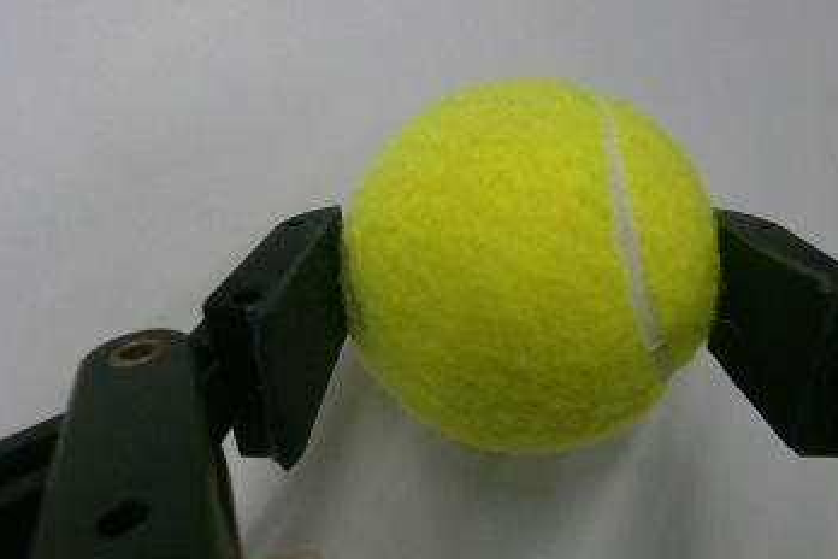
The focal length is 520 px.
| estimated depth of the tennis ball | 74 mm |
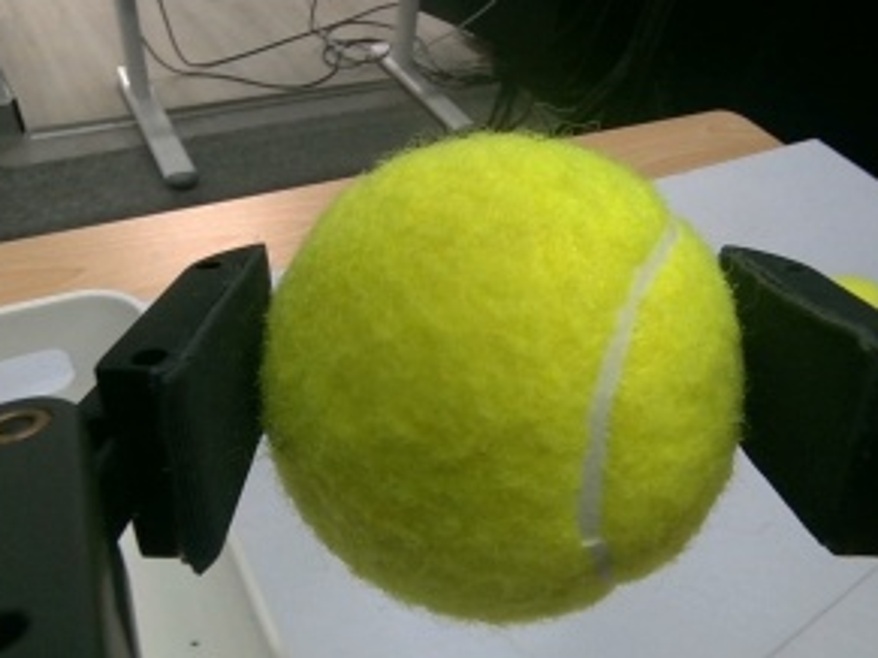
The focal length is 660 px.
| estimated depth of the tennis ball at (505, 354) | 75 mm |
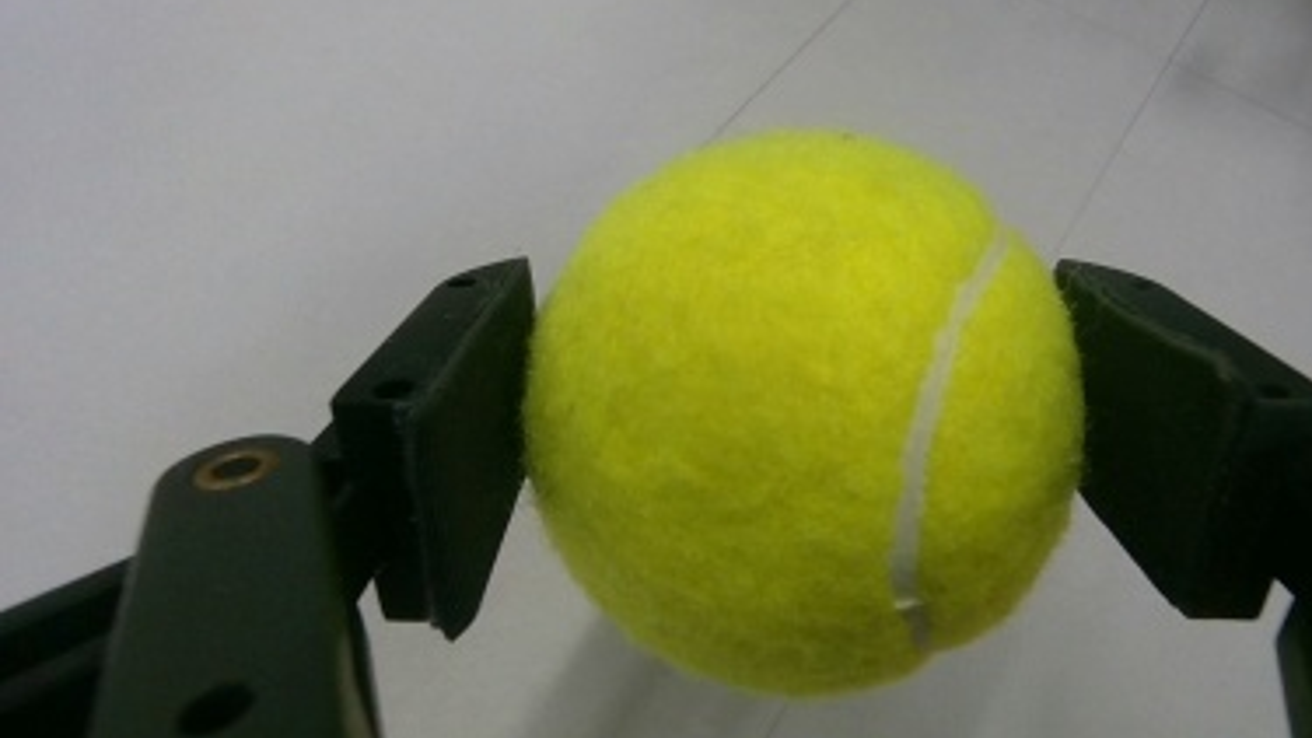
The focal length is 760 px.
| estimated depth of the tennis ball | 75 mm |
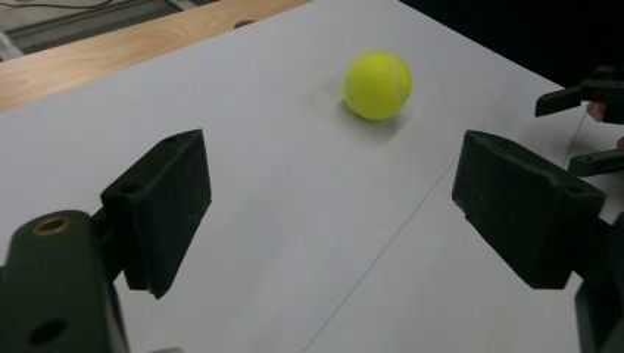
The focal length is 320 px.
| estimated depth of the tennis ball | 291 mm |
